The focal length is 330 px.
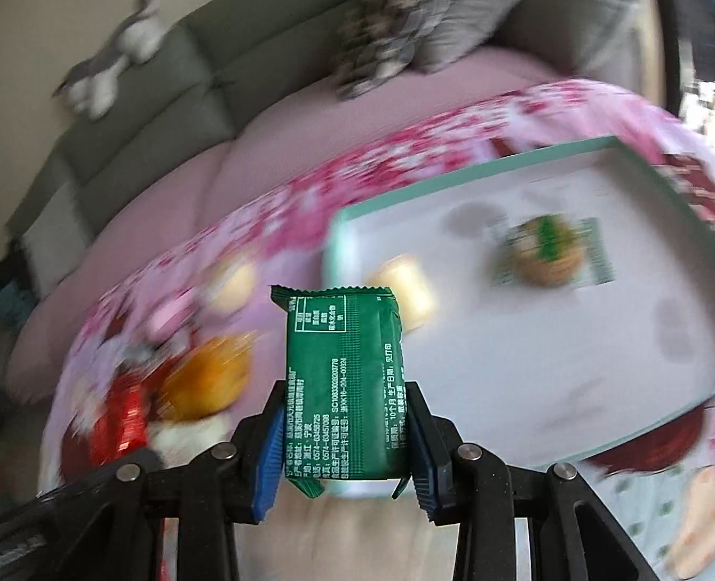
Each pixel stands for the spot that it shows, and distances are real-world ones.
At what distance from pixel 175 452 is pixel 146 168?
1104 millimetres

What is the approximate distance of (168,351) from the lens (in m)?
0.29

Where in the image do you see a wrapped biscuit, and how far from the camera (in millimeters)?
(549, 253), 186 millimeters

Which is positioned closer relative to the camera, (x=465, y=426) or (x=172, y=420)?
(x=465, y=426)

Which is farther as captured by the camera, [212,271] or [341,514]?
[212,271]

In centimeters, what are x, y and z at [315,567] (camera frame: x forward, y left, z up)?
(14.2, 2.3, -16.4)

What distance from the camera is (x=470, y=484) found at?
6.6 centimetres

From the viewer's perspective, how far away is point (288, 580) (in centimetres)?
14.0

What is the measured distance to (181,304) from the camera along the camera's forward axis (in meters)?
0.31

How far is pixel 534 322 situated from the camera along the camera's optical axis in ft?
0.61

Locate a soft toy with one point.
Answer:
(118, 55)

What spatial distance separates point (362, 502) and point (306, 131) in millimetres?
553

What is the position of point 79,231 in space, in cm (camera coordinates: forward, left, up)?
(100.0, 116.3, 26.7)

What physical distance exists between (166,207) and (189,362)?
0.65 metres

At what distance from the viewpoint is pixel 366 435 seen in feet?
0.30

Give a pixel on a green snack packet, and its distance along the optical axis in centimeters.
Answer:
(344,381), 10.1 centimeters

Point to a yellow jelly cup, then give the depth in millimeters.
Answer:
(405,291), 206 millimeters

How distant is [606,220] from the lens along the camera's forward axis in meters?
0.20

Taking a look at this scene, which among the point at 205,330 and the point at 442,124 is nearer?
the point at 205,330

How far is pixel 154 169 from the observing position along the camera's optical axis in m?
0.94

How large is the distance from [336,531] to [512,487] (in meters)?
0.14
